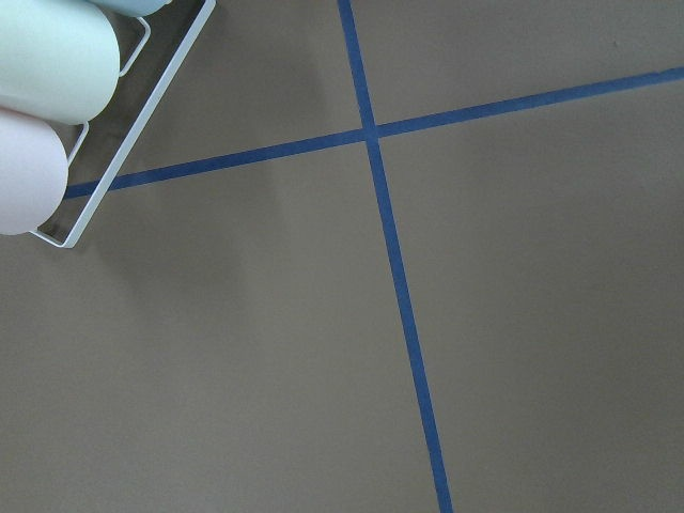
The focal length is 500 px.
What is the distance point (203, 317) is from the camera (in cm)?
38.7

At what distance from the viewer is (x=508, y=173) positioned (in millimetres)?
391

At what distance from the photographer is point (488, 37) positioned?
39.3 centimetres

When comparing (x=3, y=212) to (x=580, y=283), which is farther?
(x=580, y=283)

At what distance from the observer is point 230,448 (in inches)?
15.18

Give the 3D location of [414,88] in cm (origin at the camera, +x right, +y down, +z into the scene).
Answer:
(5.6, -13.5, 39.1)

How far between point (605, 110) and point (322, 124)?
0.735 feet

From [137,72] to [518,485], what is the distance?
438mm

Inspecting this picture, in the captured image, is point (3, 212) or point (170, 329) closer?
point (3, 212)

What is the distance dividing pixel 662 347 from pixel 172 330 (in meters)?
0.384

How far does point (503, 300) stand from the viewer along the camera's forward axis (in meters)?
0.389

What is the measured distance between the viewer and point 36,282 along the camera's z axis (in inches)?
15.19

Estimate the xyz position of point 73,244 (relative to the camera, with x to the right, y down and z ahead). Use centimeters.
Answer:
(-20.8, -1.2, 38.3)

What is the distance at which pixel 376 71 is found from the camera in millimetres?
391

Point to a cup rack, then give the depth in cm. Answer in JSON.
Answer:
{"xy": [139, 126], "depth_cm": 38.4}

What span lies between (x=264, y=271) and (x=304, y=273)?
0.031 metres

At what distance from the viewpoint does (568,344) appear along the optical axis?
0.389 meters
